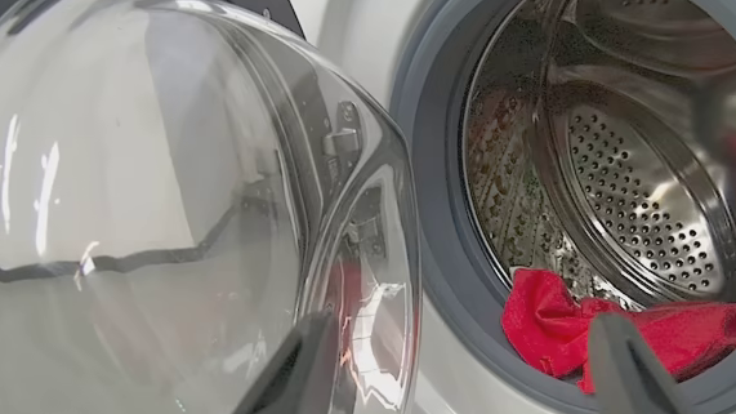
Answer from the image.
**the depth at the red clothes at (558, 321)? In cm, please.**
47.9 centimeters

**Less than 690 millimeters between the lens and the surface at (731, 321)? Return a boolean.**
True

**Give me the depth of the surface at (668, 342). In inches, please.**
15.9 inches

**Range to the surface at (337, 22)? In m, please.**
0.492 meters

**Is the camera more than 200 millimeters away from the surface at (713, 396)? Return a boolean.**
True

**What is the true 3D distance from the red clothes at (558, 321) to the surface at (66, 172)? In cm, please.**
37.2 centimeters

